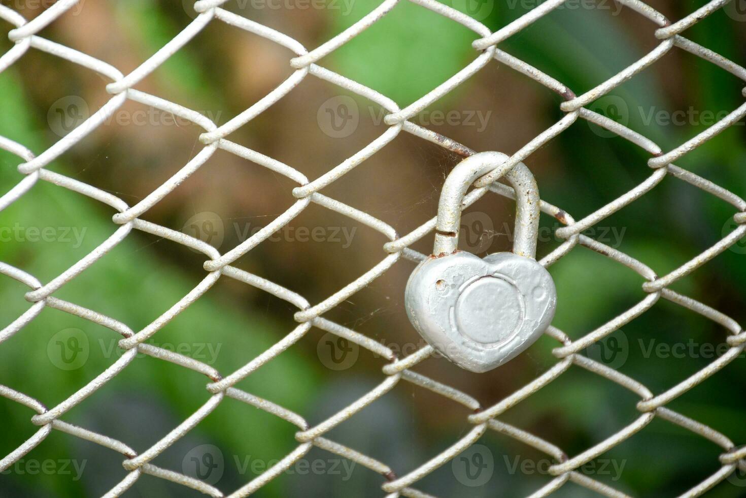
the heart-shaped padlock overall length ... 60 mm.
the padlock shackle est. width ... 28 mm.
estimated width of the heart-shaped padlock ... 39 mm.
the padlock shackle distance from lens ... 243 mm.
